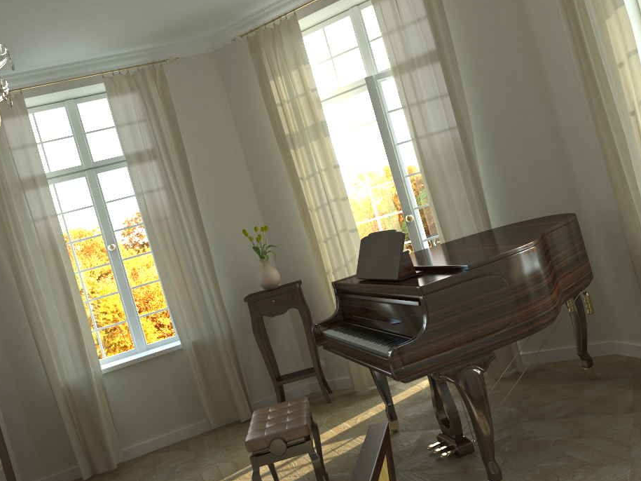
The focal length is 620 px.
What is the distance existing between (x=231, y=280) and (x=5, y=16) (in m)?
2.90

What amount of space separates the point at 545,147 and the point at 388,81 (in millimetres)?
1446

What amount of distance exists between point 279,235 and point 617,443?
3.52 m

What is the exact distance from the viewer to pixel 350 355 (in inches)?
150

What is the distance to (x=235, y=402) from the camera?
5.74m

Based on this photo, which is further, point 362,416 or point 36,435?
point 36,435

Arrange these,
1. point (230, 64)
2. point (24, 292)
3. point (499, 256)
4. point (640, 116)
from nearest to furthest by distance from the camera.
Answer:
1. point (499, 256)
2. point (640, 116)
3. point (24, 292)
4. point (230, 64)

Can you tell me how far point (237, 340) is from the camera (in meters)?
5.98

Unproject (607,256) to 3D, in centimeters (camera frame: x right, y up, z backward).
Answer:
(212, -12, -460)

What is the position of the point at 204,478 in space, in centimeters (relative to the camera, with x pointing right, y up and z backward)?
(-86, -177, -463)

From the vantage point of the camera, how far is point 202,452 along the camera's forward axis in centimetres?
525

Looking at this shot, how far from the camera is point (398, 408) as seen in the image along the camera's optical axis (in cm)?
497

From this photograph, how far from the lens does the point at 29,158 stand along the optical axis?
17.5 ft

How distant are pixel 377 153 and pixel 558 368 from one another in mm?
2414

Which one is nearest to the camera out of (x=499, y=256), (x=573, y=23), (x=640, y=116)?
(x=499, y=256)

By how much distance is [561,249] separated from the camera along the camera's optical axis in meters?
3.79

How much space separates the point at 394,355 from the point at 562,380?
2.15 meters

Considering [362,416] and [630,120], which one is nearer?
[630,120]

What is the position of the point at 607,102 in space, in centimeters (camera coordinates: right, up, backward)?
(183, 88, -396)

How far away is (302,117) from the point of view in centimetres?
553

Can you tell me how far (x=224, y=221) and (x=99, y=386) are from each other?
186cm

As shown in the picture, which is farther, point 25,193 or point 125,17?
point 25,193

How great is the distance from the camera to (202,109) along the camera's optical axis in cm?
600
